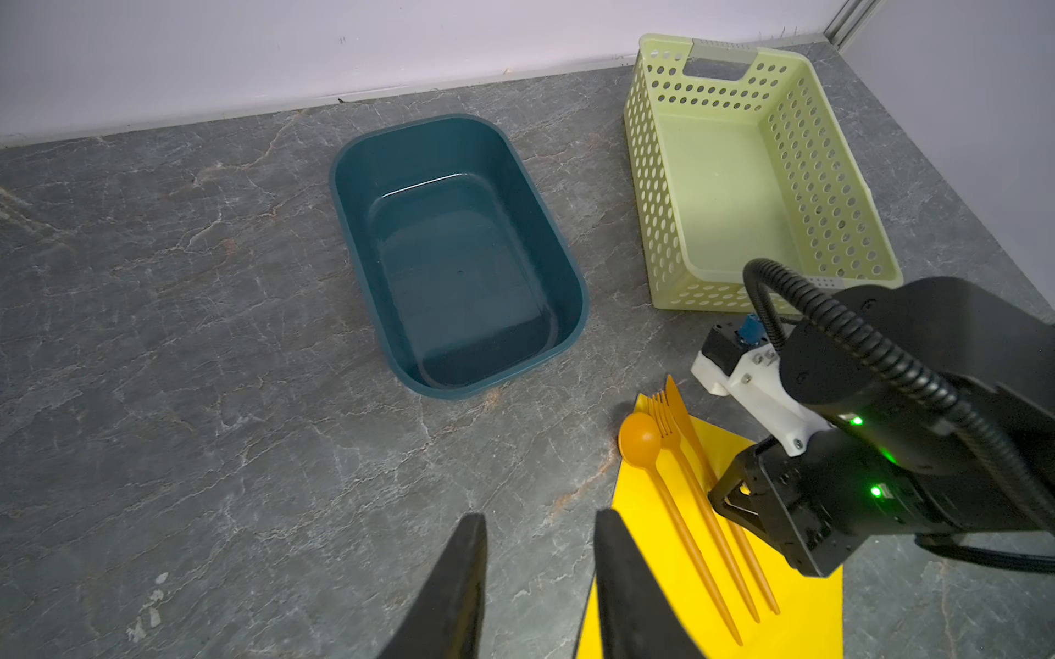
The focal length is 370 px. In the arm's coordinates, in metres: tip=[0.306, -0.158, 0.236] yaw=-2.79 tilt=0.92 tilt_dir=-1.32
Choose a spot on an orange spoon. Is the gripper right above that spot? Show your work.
Orange spoon: pixel (639, 431)
Spot straight below the gripper: (495, 522)
Gap right in the image ≈ 0.119 m
Gap up in the image ≈ 0.063 m
Image right, in the arm's axes = (cos(yaw), sin(yaw)) = (cos(-2.79), sin(-2.79)) = (-0.939, -0.344)
Image up, in the arm's axes = (-sin(yaw), cos(yaw)) = (0.344, -0.939)
Move = gap right · image right + gap up · image up = 0.119 · (-0.939, -0.344) + 0.063 · (0.344, -0.939) = (-0.090, -0.100) m
Target = tip + move = (0.306, -0.158) + (-0.090, -0.100) = (0.216, -0.258) m
Length of the move = √((-0.090)² + (-0.100)²) = 0.135 m
Lined up (within 0.02 m)? 0.135 ≥ 0.02, so no
